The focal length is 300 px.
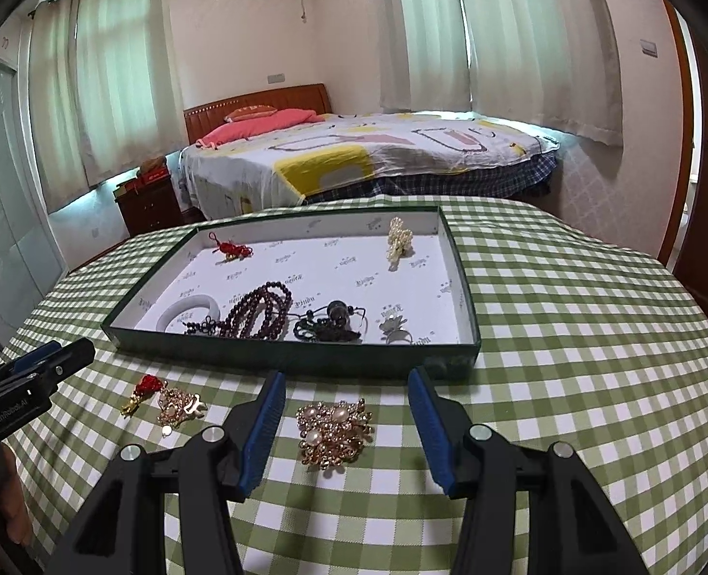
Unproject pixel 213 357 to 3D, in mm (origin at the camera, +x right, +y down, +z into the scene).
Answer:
(-106, 52, 201)

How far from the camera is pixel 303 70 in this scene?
2.320 m

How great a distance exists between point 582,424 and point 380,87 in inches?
94.48

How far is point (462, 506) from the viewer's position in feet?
0.368

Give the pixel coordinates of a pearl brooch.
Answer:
(335, 428)

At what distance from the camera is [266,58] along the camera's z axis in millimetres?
2063

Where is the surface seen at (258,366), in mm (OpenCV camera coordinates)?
(-69, 57, 200)

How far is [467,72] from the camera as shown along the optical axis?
134.5cm

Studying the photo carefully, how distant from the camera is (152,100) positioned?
5.217 feet

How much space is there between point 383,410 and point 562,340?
0.521 ft

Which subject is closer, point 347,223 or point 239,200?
point 347,223

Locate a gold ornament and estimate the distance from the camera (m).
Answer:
(178,406), 0.171 m

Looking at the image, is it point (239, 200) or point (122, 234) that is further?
point (122, 234)

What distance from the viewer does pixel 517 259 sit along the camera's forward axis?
11.74 inches

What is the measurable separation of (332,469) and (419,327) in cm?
12.6

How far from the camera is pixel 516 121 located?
1.229m

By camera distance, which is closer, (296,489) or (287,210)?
(296,489)

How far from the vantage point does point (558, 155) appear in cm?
118.3

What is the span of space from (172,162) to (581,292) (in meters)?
2.634
